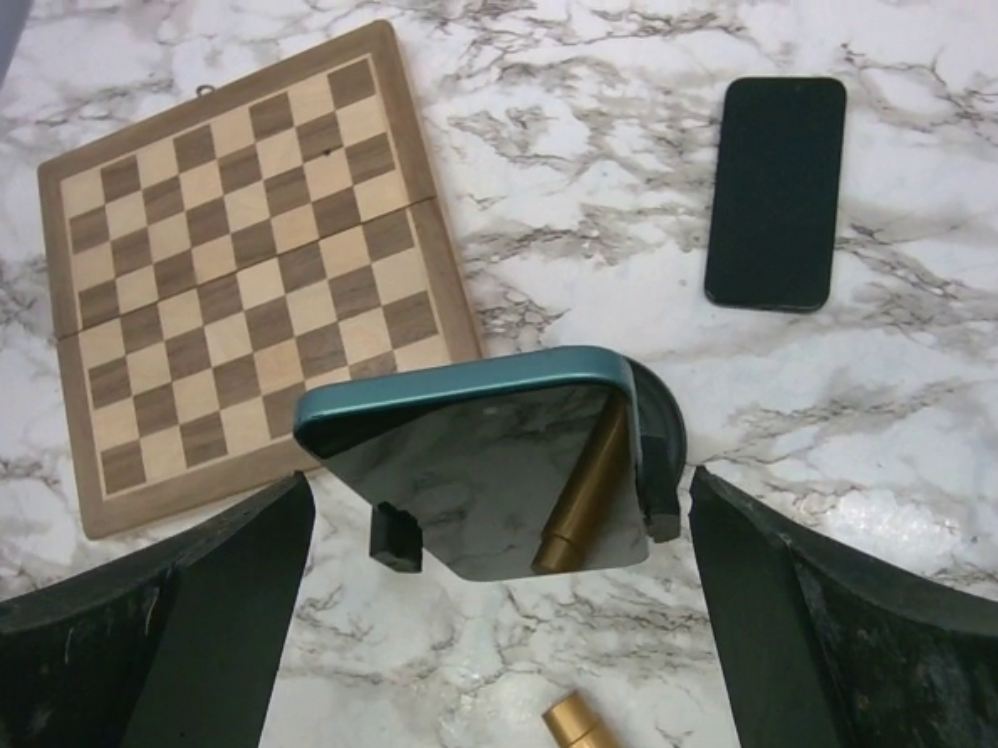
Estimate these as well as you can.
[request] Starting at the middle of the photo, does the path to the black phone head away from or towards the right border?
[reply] towards
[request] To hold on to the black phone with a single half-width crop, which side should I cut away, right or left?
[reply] left
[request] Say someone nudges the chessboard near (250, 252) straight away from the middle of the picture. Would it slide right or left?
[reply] left
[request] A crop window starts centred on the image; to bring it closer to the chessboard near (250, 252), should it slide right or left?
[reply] left
